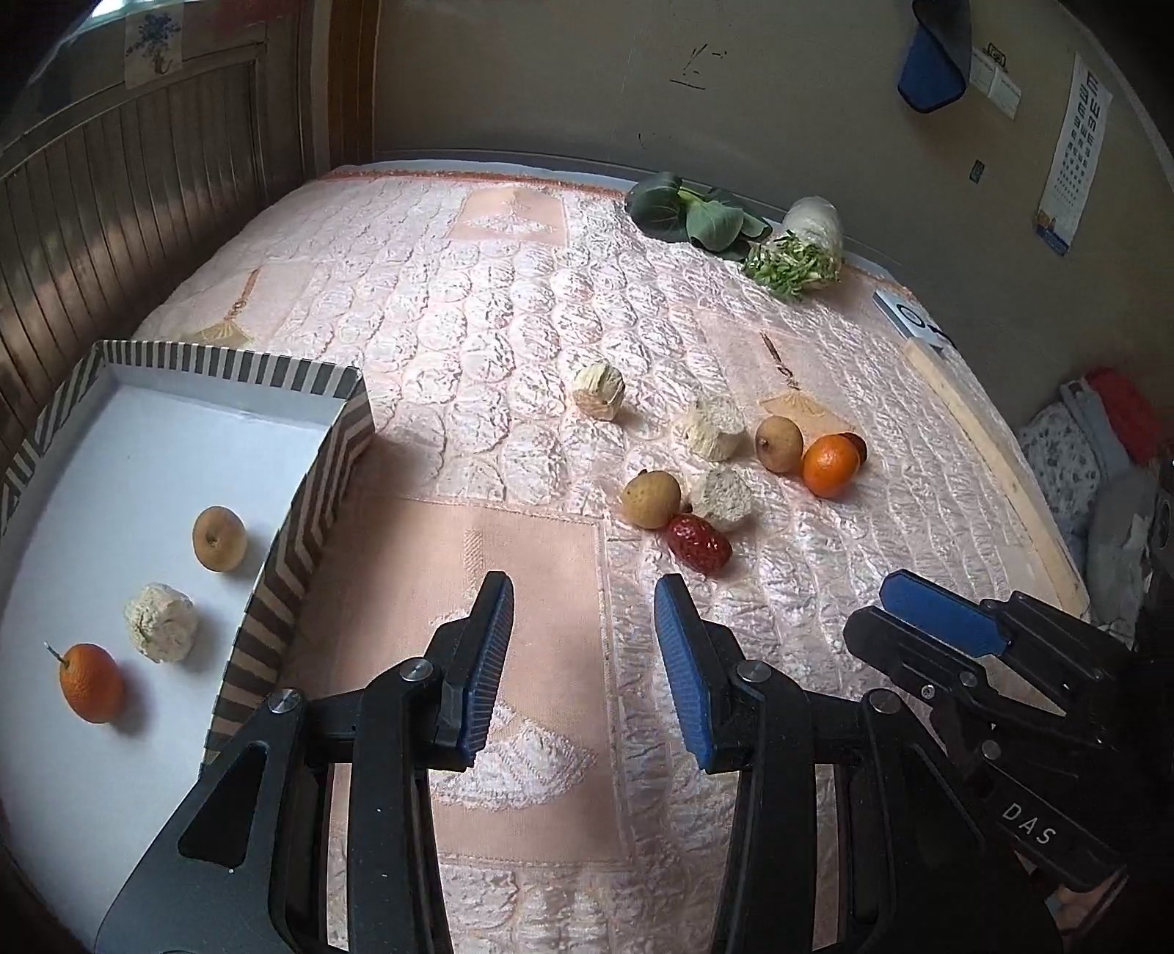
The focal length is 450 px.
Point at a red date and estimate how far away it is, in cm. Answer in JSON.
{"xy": [695, 541], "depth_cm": 17.0}
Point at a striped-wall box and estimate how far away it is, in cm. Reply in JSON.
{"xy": [250, 379], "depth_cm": 16.7}
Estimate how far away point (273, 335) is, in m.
0.221
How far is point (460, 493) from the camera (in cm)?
18.0
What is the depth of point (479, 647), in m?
0.087
